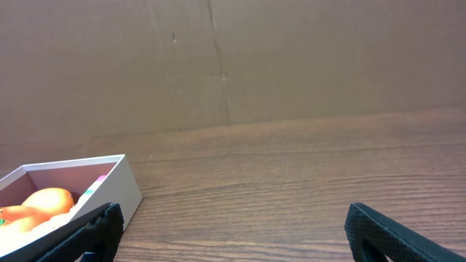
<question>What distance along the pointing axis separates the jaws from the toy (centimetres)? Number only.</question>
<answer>20.2</answer>
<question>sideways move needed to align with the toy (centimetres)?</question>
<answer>left: 27.7</answer>
